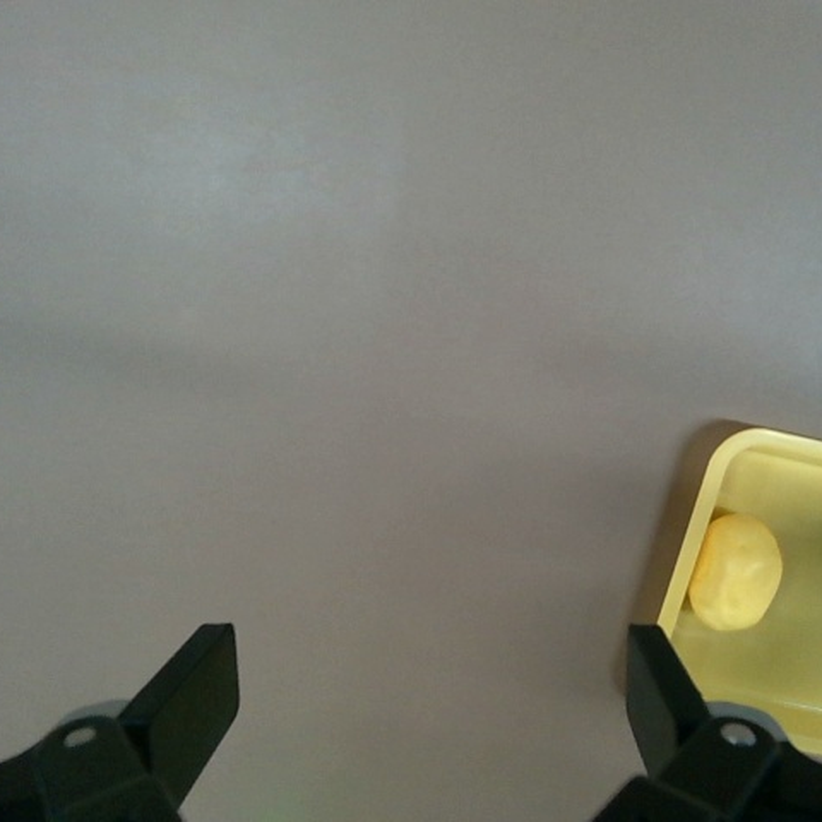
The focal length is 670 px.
I'm curious how long the yellow potato located at x=737, y=572 is. I need it in cm. Number only.

8.8

i wonder if the yellow potato located at x=737, y=572 is wider than 3 cm
Answer yes or no.

yes

How far away from the viewer does the yellow potato located at x=737, y=572 sit, in cm? Number only.

49.0

